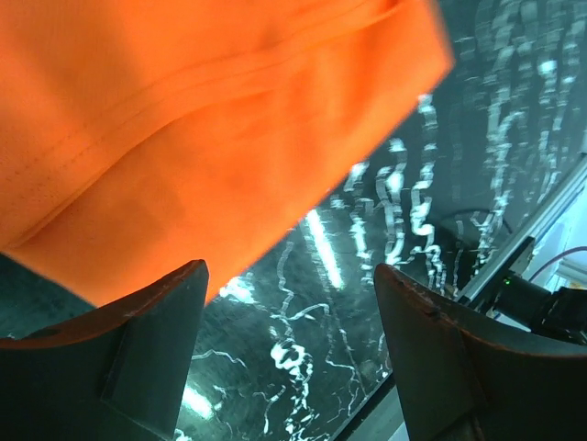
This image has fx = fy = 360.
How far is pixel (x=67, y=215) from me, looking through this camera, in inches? 5.2 inches.
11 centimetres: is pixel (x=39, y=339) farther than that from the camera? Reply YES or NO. NO.
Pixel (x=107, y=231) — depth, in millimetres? 144 millimetres.
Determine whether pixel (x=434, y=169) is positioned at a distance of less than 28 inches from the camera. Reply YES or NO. YES.
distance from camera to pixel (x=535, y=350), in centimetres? 6.1 centimetres.
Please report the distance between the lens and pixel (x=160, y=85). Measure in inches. 5.3 inches.
